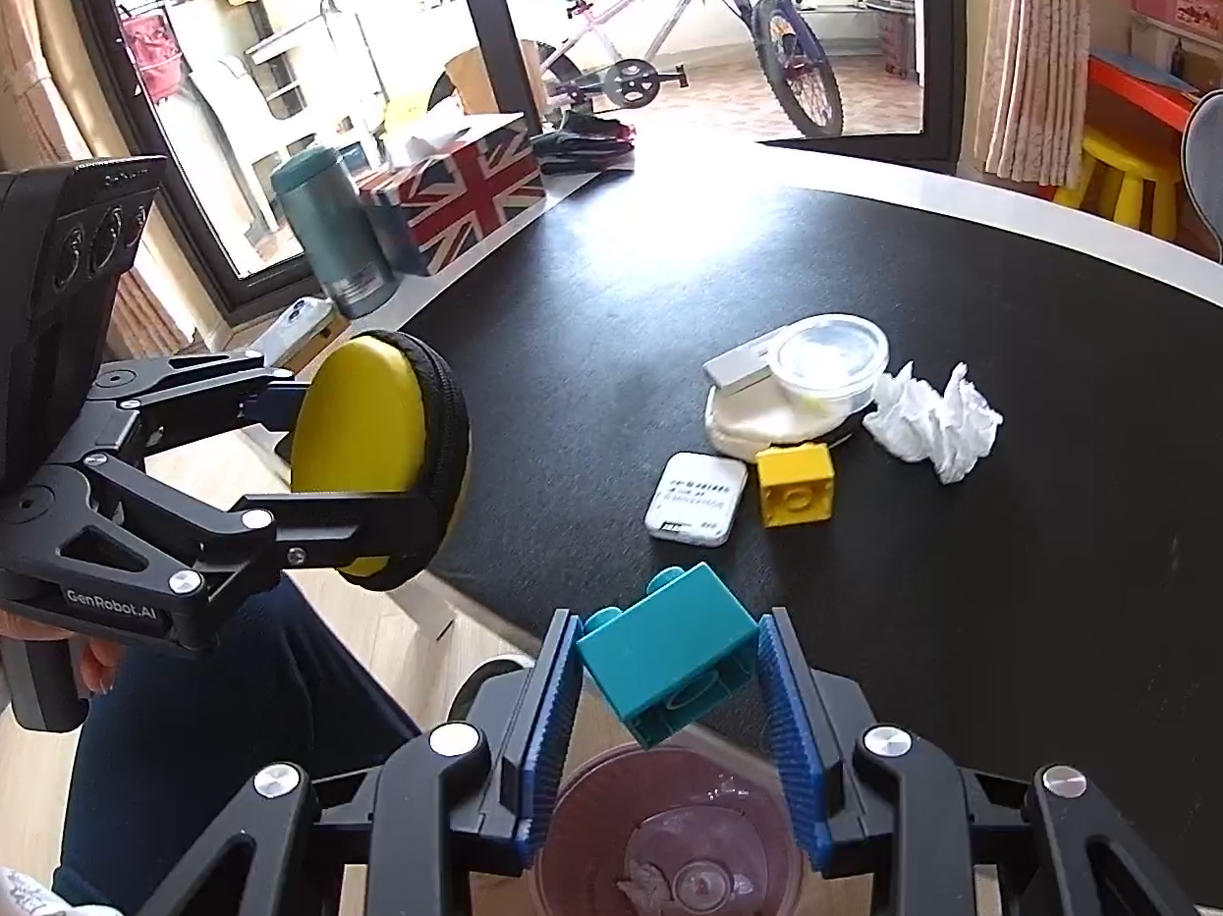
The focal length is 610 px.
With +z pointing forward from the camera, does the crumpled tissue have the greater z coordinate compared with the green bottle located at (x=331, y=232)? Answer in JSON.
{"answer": "no"}
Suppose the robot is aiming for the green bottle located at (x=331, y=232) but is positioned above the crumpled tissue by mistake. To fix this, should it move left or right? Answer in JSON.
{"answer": "left"}
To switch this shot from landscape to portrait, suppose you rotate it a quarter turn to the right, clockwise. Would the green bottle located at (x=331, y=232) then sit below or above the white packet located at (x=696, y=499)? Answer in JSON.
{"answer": "above"}
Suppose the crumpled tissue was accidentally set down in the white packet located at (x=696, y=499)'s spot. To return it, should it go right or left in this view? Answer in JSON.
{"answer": "right"}
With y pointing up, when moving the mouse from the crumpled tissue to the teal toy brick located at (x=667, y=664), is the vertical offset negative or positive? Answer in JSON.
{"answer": "negative"}
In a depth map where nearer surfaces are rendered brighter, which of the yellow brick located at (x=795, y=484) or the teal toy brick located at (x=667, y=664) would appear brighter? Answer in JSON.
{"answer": "the teal toy brick"}
